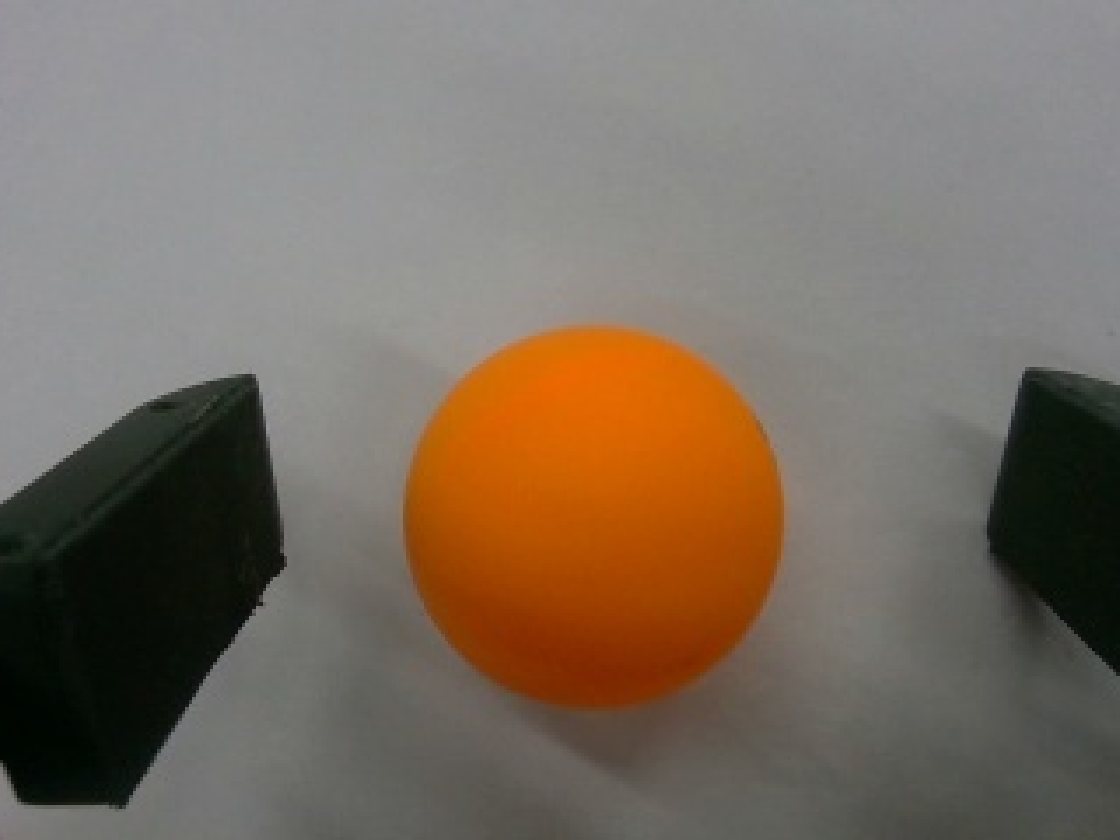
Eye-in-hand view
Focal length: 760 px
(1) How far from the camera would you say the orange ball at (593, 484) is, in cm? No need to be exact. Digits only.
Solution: 7
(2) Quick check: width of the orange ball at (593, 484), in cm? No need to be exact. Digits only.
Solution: 4
